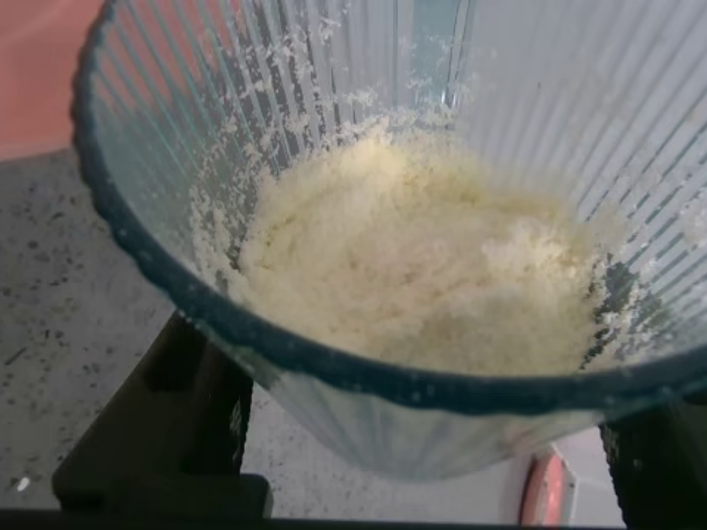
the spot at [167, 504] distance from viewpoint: 6 centimetres
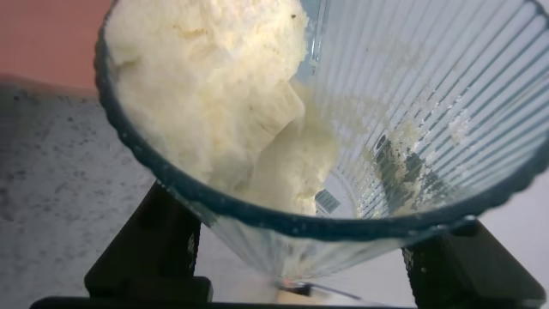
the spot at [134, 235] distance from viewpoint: 8 centimetres
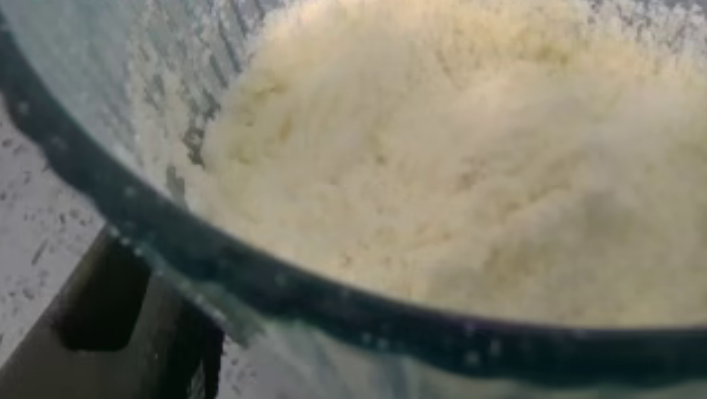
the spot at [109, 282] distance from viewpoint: 9 centimetres
